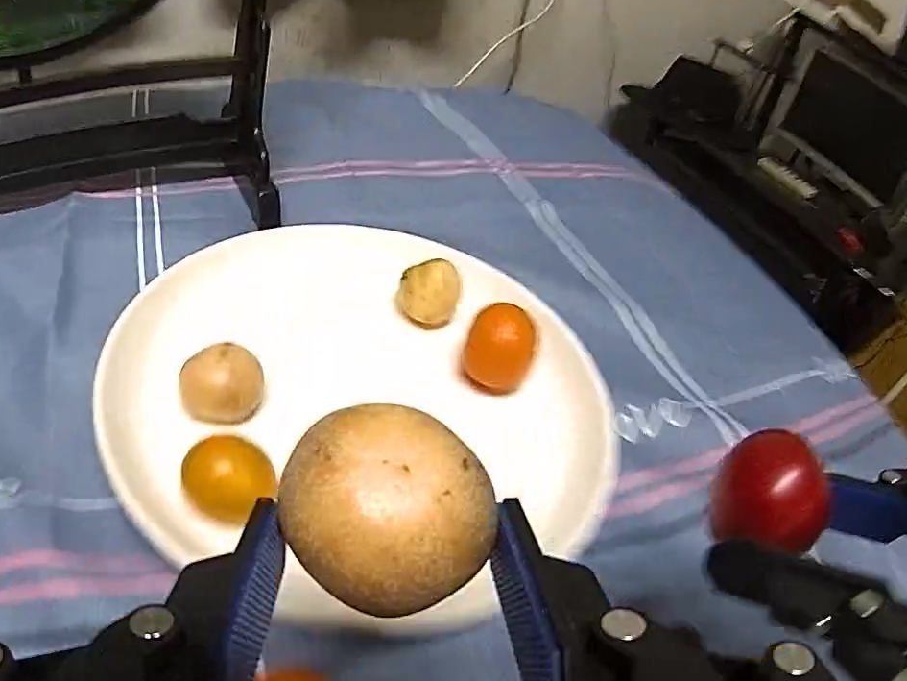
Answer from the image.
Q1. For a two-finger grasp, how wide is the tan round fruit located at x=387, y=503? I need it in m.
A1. 0.039 m

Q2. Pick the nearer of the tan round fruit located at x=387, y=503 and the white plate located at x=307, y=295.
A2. the tan round fruit

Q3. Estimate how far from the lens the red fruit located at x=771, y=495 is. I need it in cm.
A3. 12.7 cm

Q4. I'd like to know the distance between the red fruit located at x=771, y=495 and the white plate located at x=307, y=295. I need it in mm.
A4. 274 mm

